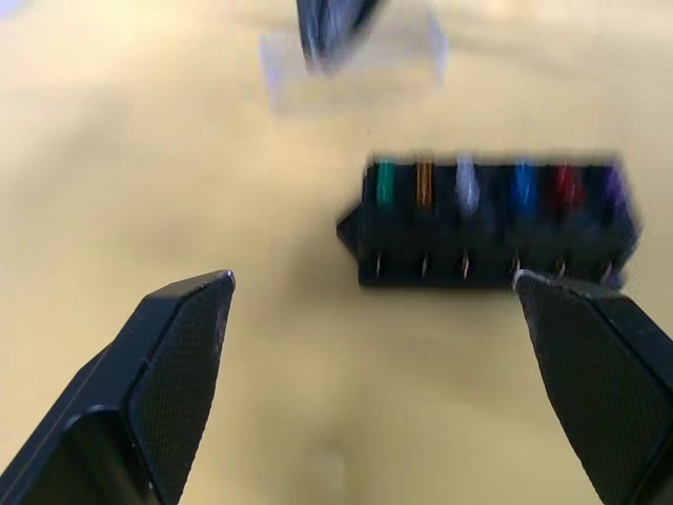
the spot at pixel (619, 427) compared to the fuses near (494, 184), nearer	spot at pixel (619, 427)
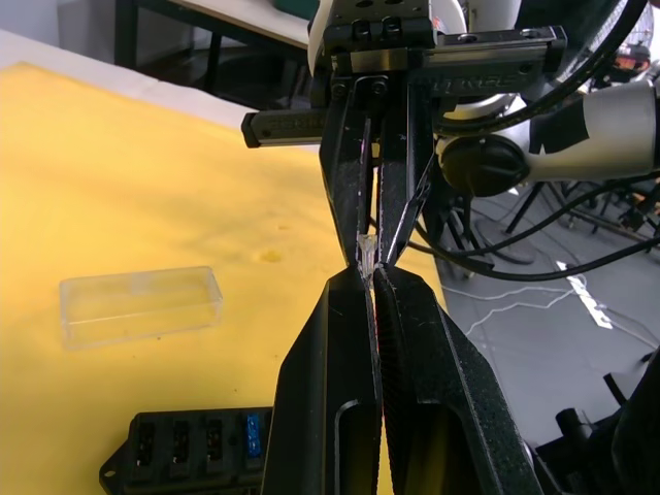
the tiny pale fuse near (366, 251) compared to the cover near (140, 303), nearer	tiny pale fuse
